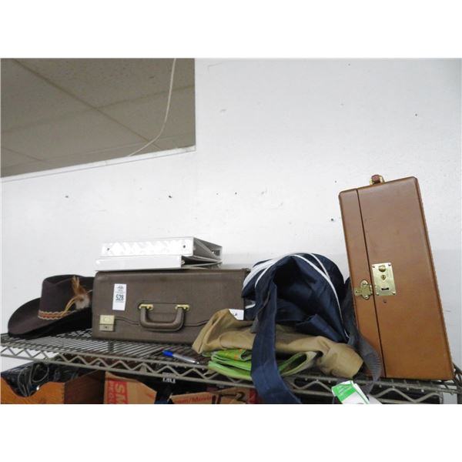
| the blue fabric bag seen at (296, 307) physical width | 0.36 m. |
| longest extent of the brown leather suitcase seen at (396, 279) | 0.42 m. |
